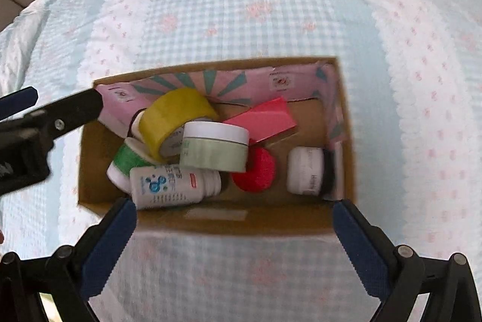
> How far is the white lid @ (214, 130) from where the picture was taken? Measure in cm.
21.4cm.
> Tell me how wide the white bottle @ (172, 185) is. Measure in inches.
1.8in.
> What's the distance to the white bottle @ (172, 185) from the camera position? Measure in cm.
24.2cm.
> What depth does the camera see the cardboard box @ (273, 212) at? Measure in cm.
24.2cm.
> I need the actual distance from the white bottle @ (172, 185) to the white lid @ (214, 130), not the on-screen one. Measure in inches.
3.2in.
